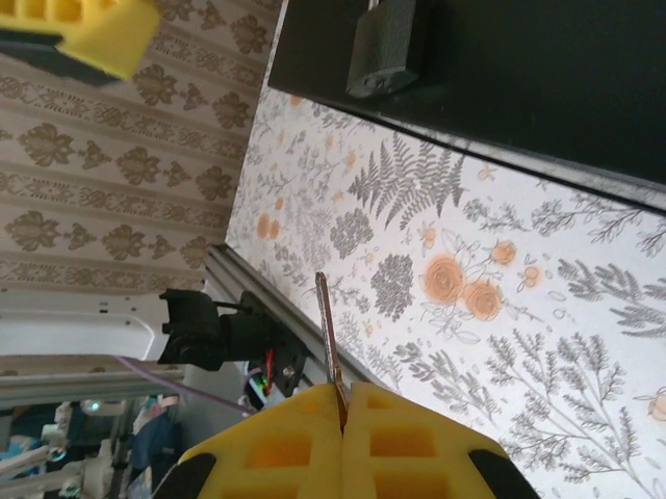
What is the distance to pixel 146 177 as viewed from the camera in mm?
722

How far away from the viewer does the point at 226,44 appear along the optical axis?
0.730 meters

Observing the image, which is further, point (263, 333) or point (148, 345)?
point (263, 333)

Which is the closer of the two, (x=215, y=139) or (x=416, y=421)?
(x=416, y=421)

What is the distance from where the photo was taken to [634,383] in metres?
0.222

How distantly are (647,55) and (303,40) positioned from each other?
162mm

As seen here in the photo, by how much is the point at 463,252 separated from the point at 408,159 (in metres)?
0.114

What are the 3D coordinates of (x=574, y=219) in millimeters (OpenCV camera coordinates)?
(153, -19, 258)

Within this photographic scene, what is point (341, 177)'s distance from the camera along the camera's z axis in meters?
0.476

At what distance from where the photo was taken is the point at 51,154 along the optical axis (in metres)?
0.638

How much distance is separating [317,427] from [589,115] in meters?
0.089

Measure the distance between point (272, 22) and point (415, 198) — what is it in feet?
1.891

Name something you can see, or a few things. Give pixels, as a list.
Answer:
- key (330, 344)

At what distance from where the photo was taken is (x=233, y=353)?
1.687ft

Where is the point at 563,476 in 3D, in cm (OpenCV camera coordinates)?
(13.8, 13.8, 24.4)

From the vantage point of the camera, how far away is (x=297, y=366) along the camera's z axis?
1.604ft

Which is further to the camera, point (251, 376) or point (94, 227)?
point (94, 227)

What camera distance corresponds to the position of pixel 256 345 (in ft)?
1.741
